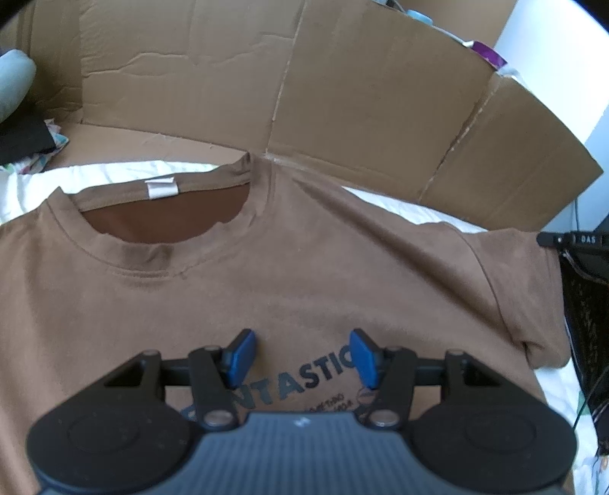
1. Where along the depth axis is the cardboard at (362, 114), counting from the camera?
0.272 metres
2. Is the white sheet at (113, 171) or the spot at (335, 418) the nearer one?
the spot at (335, 418)
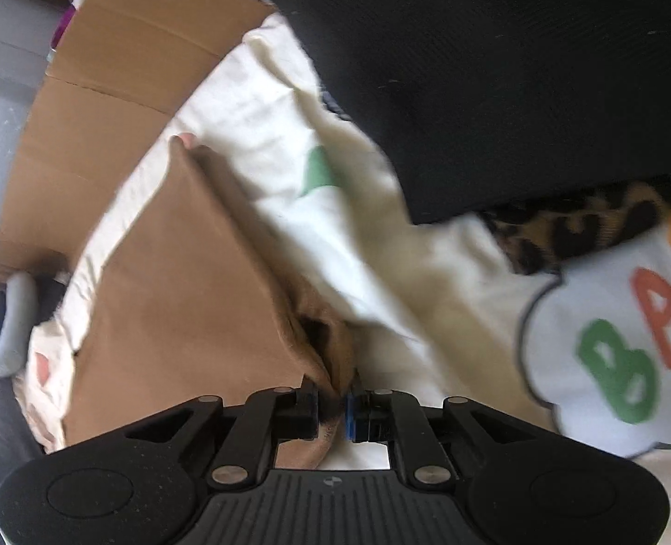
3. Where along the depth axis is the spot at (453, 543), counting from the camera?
0.039 metres
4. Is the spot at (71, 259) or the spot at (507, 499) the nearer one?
the spot at (507, 499)
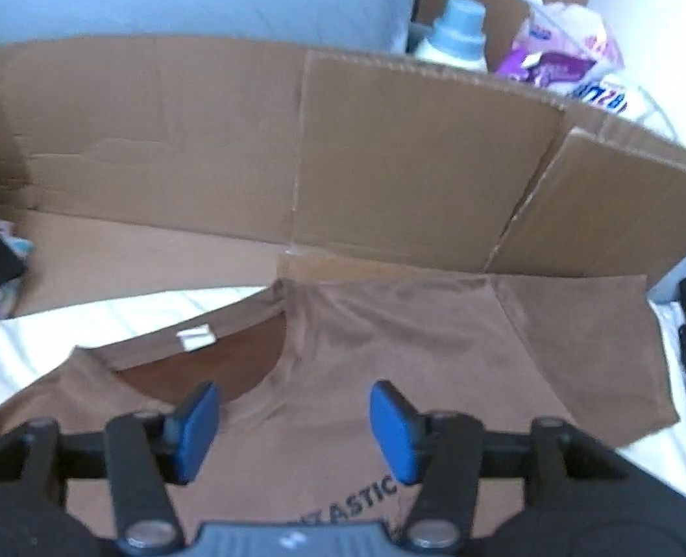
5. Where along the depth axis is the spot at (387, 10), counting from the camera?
0.347 metres
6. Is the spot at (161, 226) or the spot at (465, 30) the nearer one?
the spot at (465, 30)
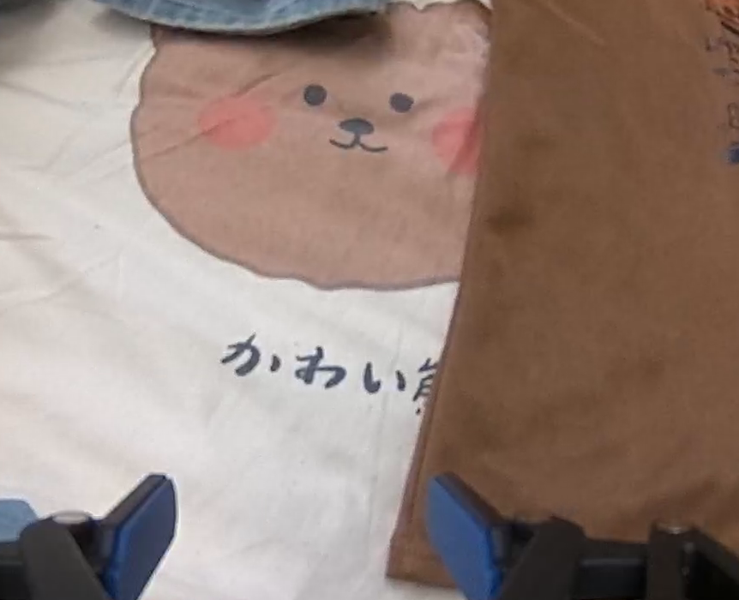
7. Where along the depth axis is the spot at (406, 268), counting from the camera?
0.278 metres
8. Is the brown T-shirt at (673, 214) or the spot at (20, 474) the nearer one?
the spot at (20, 474)
